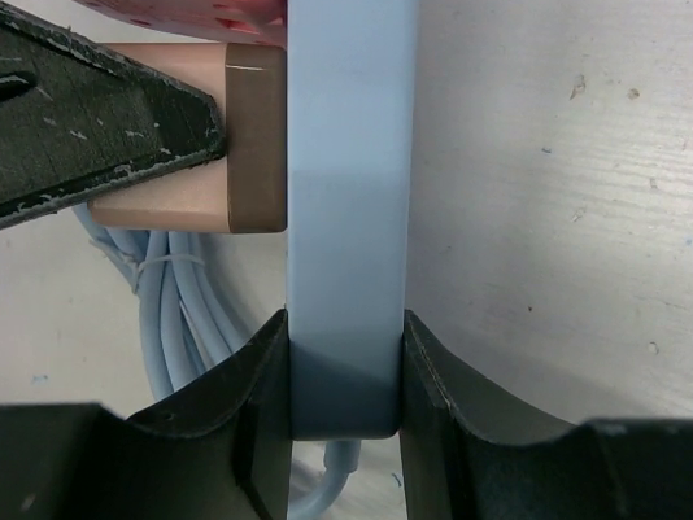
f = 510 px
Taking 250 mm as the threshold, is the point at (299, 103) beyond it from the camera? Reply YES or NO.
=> NO.
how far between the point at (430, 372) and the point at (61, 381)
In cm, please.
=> 24.7 cm.
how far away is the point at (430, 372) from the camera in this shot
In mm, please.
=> 95 mm.
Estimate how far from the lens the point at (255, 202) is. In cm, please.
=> 11.3 cm.
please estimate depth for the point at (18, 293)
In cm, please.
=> 29.0 cm.
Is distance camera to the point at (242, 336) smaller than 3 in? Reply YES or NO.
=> NO.
